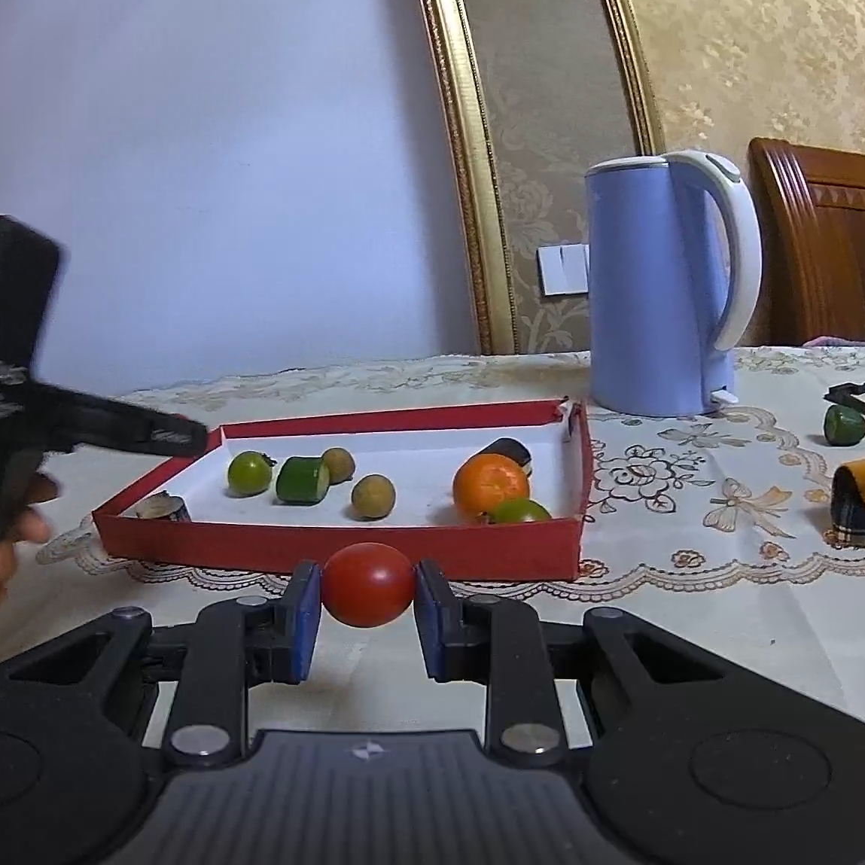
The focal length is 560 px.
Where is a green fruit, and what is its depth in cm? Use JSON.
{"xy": [249, 476], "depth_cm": 41.9}
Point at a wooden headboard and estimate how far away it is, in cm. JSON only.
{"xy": [834, 269], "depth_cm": 77.9}
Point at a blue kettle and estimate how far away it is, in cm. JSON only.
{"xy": [667, 316], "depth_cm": 42.4}
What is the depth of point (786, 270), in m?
0.830
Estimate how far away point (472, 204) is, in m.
0.930
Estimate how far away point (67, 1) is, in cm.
95.2
